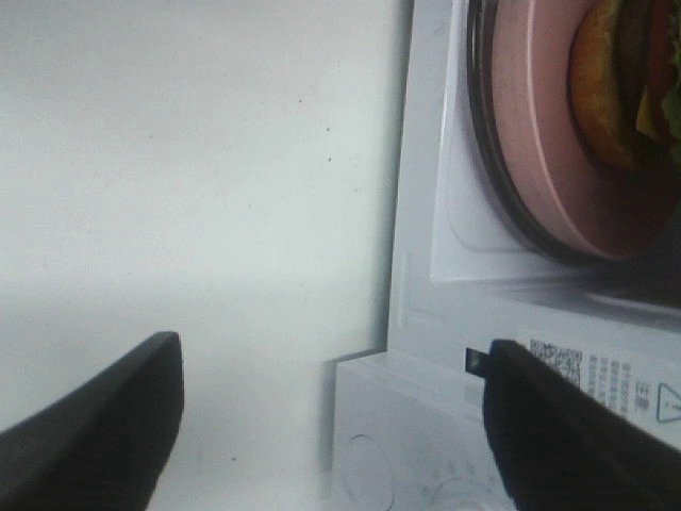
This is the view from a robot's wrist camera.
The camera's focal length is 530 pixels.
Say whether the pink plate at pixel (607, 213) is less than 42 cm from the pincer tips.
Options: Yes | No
Yes
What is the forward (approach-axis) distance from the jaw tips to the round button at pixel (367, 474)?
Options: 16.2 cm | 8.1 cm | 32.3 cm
8.1 cm
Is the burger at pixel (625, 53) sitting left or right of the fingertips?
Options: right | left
right
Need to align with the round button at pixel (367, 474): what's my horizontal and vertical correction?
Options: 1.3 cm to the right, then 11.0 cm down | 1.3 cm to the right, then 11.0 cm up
1.3 cm to the right, then 11.0 cm down
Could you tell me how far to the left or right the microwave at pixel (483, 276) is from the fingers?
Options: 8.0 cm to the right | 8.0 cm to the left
8.0 cm to the right
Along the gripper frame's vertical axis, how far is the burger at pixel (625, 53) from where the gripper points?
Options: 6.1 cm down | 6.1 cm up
6.1 cm up
